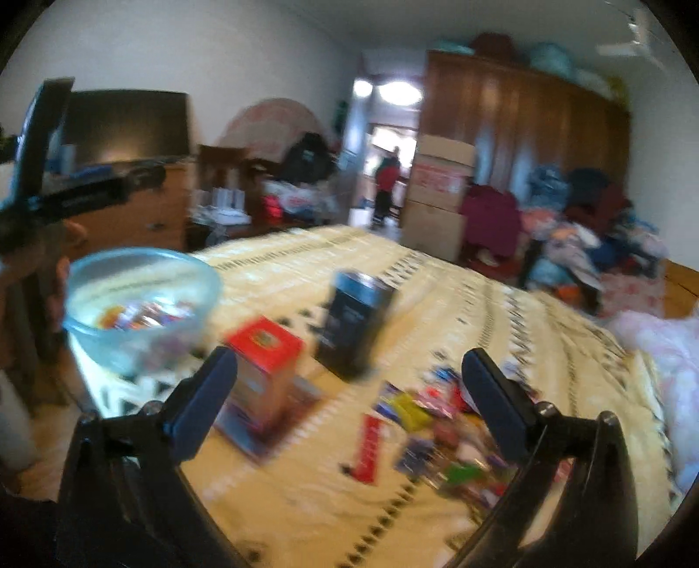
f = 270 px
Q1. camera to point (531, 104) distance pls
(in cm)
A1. Maybe 141.6 cm.

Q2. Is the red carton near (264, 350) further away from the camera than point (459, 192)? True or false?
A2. False.

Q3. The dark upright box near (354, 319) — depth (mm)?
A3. Roughly 466 mm.

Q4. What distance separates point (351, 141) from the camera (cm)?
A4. It's 241.1 cm away.

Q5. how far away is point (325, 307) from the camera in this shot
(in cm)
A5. Maybe 71.1 cm.

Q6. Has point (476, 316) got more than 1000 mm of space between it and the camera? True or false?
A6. False.

